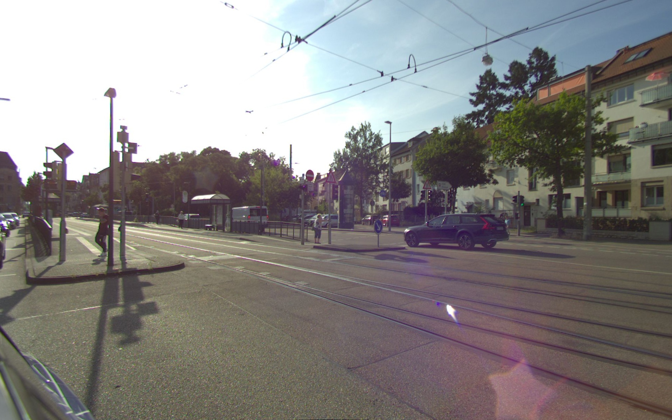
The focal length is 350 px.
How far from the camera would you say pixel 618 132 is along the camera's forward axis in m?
29.9

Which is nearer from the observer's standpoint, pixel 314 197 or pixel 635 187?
pixel 635 187

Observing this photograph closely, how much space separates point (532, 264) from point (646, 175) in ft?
77.8

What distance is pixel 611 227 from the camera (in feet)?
81.6

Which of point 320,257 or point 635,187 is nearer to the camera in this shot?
point 320,257

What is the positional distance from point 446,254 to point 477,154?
24.8m

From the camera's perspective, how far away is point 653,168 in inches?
1001

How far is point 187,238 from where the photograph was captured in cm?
2306

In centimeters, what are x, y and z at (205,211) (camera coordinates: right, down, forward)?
(-2153, 46, 5983)

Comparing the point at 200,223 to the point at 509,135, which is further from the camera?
the point at 200,223

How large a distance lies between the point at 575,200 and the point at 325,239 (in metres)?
26.0

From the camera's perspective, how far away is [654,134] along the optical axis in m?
25.5

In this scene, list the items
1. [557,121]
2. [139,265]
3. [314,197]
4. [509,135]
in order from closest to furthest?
[139,265] < [557,121] < [509,135] < [314,197]

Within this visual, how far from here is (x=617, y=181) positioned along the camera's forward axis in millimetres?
28139

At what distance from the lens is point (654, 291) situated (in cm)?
676

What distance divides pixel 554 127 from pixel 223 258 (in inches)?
908

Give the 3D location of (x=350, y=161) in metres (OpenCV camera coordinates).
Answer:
(3.27, -7.54, 57.50)

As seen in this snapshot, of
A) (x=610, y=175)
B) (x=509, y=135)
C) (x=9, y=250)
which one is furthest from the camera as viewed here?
(x=610, y=175)

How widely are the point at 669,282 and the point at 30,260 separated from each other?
17.9m

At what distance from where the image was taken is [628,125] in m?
29.0

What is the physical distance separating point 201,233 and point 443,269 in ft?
71.3

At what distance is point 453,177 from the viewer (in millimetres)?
34163

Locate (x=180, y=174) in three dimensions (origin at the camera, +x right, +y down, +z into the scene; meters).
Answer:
(-24.85, -5.55, 57.71)
